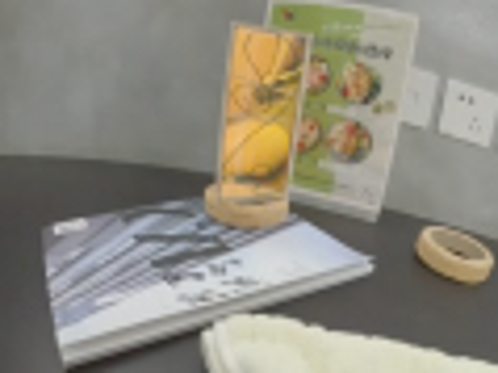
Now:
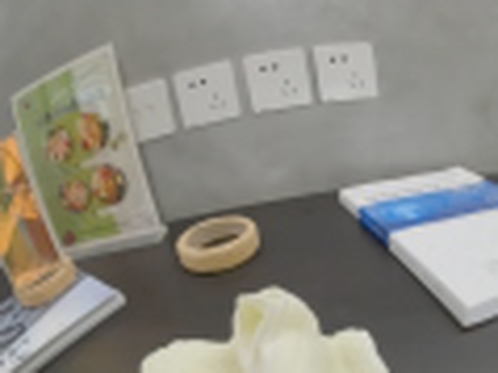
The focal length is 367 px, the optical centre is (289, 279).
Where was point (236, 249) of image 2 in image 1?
[482, 269]
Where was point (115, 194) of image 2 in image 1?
[348, 154]
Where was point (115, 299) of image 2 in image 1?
[363, 265]
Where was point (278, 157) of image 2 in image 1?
[497, 198]
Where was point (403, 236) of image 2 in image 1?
out of view
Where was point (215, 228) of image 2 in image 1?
[448, 238]
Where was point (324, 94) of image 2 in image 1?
out of view
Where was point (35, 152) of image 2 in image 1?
hidden
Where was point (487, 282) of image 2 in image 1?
out of view
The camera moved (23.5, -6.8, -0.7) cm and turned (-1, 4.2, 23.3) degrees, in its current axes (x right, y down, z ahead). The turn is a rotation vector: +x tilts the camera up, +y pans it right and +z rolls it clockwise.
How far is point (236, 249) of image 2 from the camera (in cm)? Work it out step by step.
In image 1: (482, 269)
Lens distortion: too large to triangulate
Depth by eye: about 41.1 cm
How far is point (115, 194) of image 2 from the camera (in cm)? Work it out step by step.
In image 1: (348, 154)
Lens distortion: too large to triangulate
Depth by eye: about 49.8 cm
